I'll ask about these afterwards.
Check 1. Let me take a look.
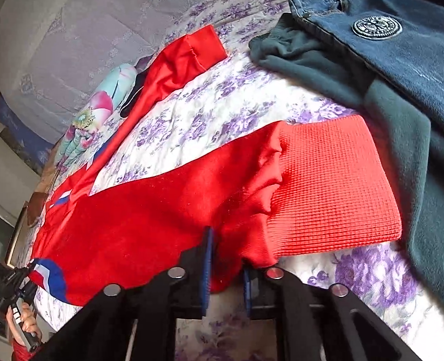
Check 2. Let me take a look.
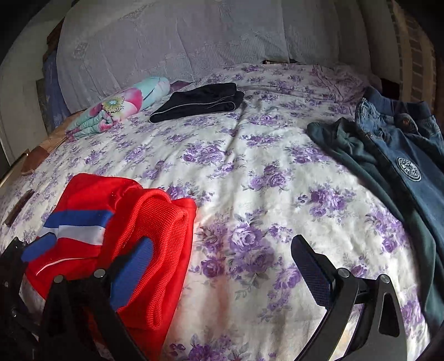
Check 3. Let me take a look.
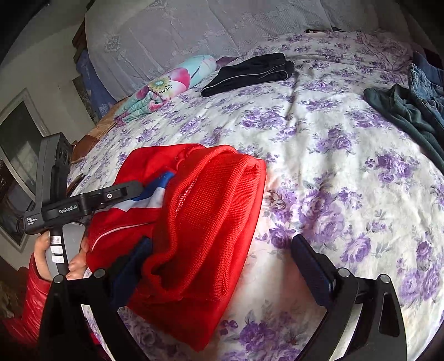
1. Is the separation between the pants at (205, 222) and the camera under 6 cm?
no
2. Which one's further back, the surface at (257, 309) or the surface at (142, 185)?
surface at (142, 185)
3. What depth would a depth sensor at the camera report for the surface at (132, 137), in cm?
40.9
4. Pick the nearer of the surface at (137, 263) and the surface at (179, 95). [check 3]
surface at (137, 263)
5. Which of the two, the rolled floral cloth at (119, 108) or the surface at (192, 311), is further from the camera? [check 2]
rolled floral cloth at (119, 108)
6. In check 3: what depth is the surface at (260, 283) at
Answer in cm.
9.4
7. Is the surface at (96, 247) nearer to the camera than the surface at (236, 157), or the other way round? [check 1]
surface at (236, 157)
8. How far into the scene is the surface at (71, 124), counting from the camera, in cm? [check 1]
59.4
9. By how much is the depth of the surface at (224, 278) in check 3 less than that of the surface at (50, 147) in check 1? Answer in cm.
111.0
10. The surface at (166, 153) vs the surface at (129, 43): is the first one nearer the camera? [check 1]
yes
